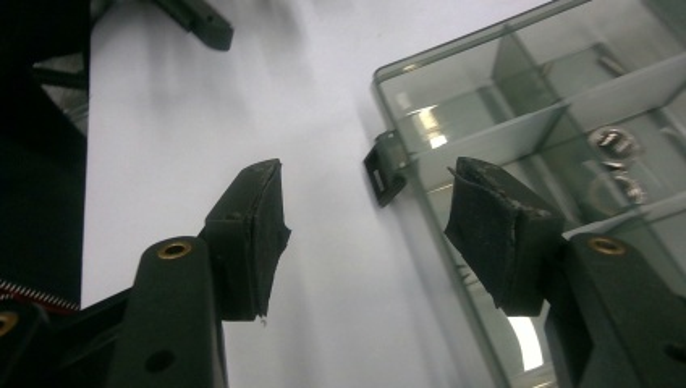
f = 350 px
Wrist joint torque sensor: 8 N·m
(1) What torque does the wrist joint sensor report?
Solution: The wrist joint sensor reports a torque of 8 N·m.
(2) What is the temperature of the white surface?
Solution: The temperature of the white surface cannot be determined from the photo.
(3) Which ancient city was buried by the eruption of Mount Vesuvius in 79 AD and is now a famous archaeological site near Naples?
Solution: Pompeii
(4) camera to the black latch at pixel x=384, y=172 distance pls
Solution: 0.166 meters
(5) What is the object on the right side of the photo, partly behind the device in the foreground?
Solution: It is a transparent box divided into compartments.
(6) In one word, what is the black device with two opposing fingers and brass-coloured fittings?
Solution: Gripper
